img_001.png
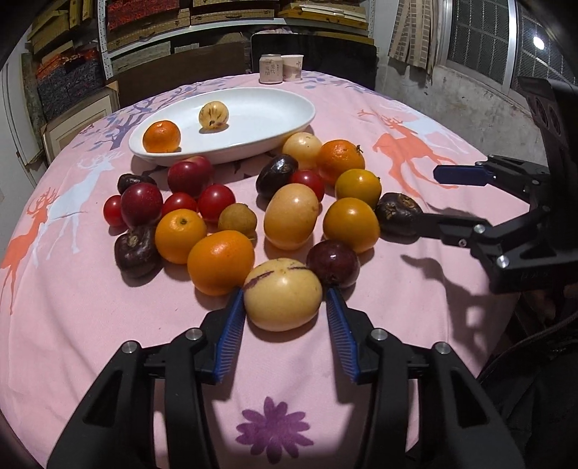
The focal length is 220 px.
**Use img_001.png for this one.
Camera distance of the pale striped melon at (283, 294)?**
10 centimeters from the camera.

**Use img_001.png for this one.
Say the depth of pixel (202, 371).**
The depth is 6 centimeters.

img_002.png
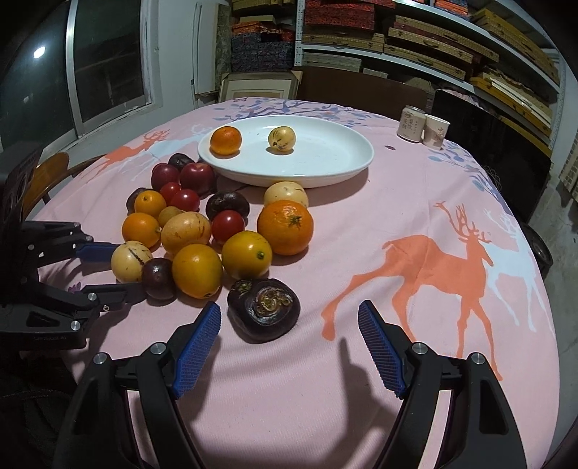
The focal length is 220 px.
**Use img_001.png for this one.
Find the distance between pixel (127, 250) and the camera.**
Roughly 12 centimeters from the viewpoint.

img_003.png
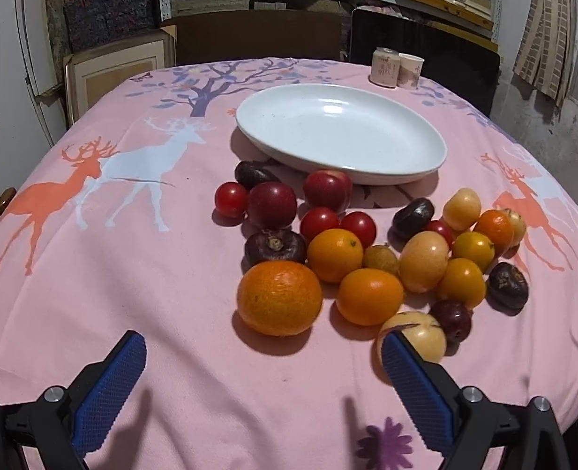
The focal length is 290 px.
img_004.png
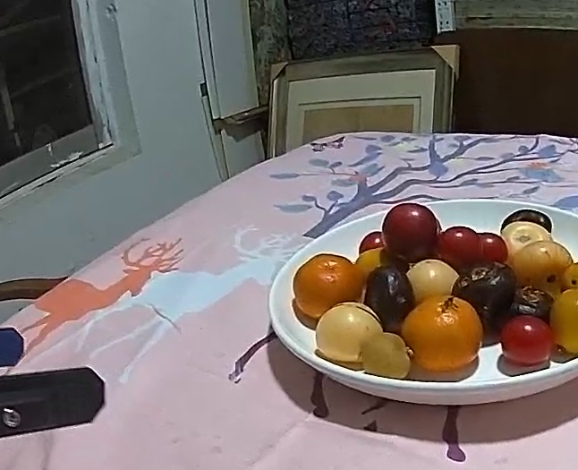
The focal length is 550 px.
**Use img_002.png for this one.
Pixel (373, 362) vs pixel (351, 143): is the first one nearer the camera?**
yes

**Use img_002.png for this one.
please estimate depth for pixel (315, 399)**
Around 11 centimeters.

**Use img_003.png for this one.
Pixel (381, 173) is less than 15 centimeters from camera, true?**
no

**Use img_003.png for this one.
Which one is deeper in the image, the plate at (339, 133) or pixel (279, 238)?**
My answer is the plate at (339, 133).

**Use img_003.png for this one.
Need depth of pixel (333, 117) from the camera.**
Approximately 39 centimeters.

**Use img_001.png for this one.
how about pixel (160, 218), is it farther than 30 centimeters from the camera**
no

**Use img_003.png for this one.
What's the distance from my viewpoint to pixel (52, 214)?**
About 22 centimeters.

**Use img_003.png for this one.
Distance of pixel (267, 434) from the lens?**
Roughly 11 centimeters from the viewpoint.

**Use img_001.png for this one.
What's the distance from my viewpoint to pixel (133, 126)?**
Its depth is about 34 centimeters.

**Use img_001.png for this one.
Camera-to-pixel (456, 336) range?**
Roughly 10 centimeters from the viewpoint.

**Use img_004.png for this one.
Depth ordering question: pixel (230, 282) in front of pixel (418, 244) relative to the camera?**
no

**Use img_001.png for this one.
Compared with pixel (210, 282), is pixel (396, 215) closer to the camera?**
no

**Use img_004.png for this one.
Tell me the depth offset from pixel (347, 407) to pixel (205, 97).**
by 146 centimeters

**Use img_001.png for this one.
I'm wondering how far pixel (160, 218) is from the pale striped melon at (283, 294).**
It comes to 12 centimeters.

